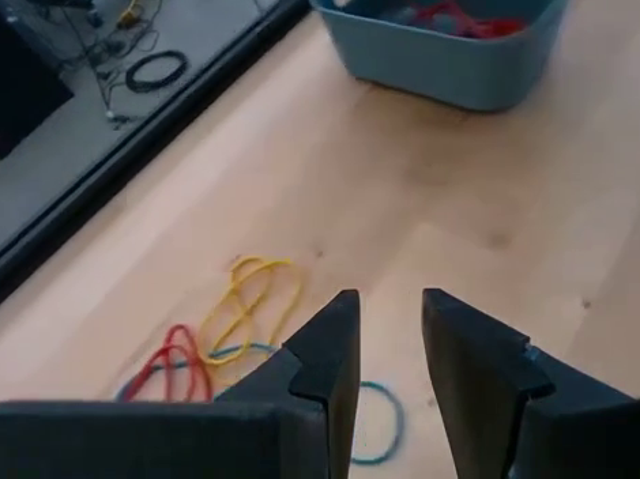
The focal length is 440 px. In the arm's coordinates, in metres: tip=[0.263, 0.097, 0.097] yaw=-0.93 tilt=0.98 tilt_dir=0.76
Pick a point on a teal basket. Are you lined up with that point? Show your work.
Teal basket: pixel (478, 75)
Going straight down, the gripper lands at: (414, 417)
Error right in the picture ≈ 0.055 m
Error up in the picture ≈ 0.172 m
Picture right, in the arm's axes = (cos(yaw), sin(yaw)) = (cos(-0.93), sin(-0.93)) = (0.598, -0.802)
Picture up, in the arm's axes = (-sin(yaw), cos(yaw)) = (0.802, 0.598)
Move = error right × picture right + error up × picture up = 0.055 × (0.598, -0.802) + 0.172 × (0.802, 0.598) = (0.171, 0.059) m
Target = tip + move = (0.263, 0.097) + (0.171, 0.059) = (0.434, 0.156) m
Distance to move = √(0.171² + 0.059²) = 0.181 m
Lined up (within 0.02 m)? 0.181 ≥ 0.02, so no
